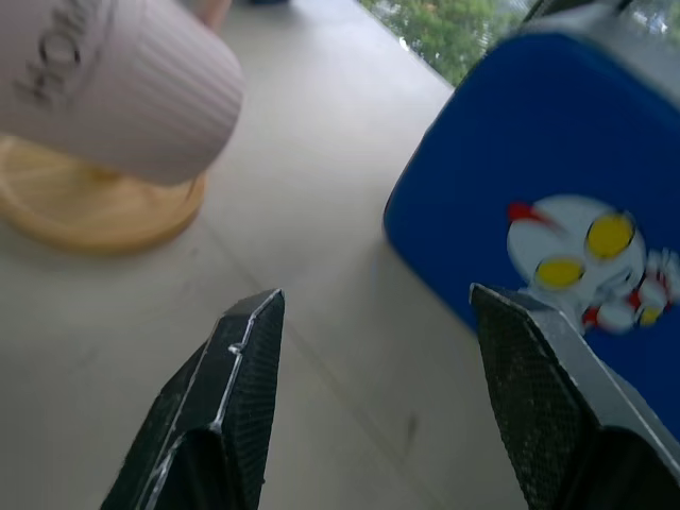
Farther one, the surface at column 231, row 99 or the surface at column 507, row 320?
Answer:
The surface at column 231, row 99 is more distant.
Farther one, the surface at column 362, row 288 or the surface at column 210, row 394?
Answer:
The surface at column 362, row 288 is more distant.
Farther one, the surface at column 520, row 330 or the surface at column 630, row 137?
Answer:
The surface at column 630, row 137 is more distant.
Checking: how far is the surface at column 486, row 313 from my camera right now?
Answer:
Approximately 94 millimeters.
Measure the straight-line distance from the surface at column 231, row 99 to the surface at column 520, row 330.
Answer:
Approximately 152 millimeters.
